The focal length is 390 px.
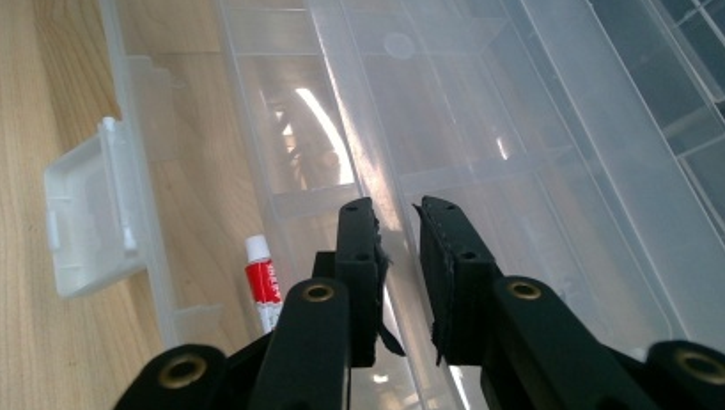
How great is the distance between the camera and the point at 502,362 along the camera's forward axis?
0.224 feet

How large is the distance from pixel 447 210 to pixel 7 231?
0.26m

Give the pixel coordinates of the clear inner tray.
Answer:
[451,123]

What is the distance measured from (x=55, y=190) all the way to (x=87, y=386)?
0.349 feet

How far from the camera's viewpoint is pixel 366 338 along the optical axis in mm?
77

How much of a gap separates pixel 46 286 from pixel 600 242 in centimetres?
31.3

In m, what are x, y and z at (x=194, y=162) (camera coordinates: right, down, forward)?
(-0.120, -0.030, 0.274)

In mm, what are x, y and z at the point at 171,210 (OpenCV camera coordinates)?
(-128, 4, 257)

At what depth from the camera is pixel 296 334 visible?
61 mm

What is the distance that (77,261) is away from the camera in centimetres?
17.6

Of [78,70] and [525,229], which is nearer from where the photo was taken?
[525,229]

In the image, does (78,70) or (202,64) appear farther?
(202,64)

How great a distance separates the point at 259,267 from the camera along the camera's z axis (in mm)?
242

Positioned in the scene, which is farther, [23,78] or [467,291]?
[23,78]

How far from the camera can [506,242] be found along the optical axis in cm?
20.0

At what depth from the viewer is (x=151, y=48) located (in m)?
0.30

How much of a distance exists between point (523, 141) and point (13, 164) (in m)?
0.31

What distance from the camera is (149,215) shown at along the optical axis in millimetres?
158
